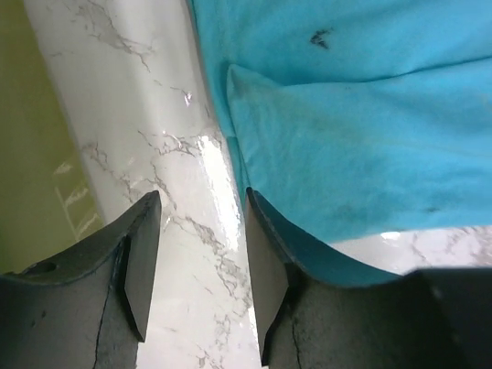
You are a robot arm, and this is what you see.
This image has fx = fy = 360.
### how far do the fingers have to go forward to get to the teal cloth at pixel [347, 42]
9.4cm

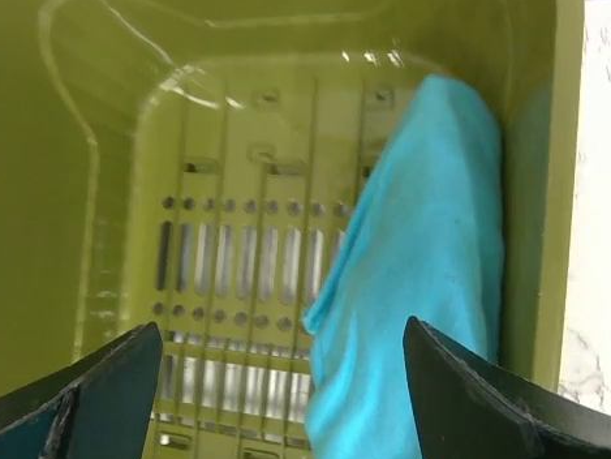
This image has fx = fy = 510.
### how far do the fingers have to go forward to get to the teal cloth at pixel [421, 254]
6.3cm

